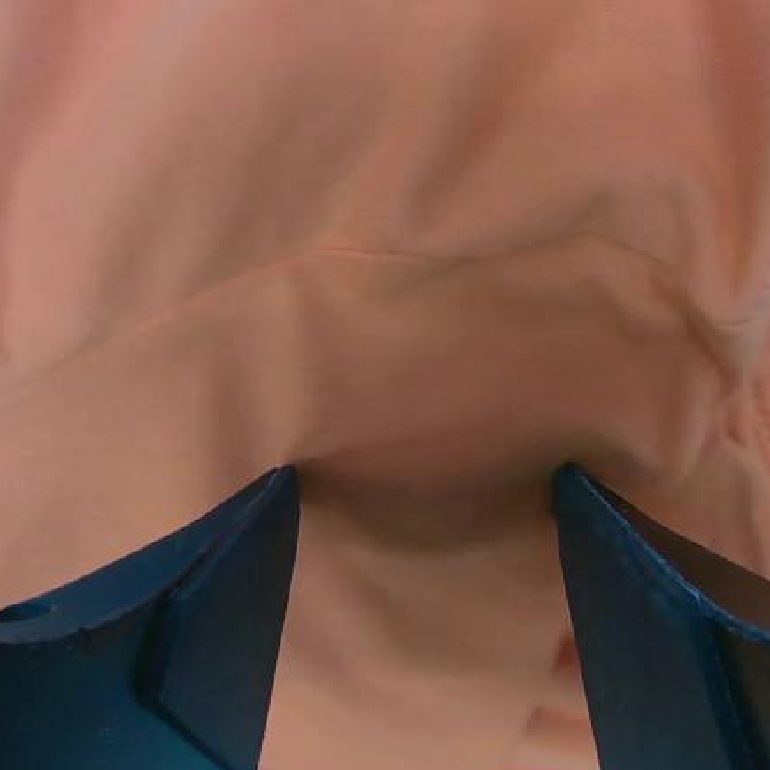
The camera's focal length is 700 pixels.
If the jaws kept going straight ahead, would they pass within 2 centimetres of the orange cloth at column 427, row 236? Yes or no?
No
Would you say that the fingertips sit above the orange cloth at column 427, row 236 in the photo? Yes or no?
No
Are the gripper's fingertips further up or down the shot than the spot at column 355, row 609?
Up
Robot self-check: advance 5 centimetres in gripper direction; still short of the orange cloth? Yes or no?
No
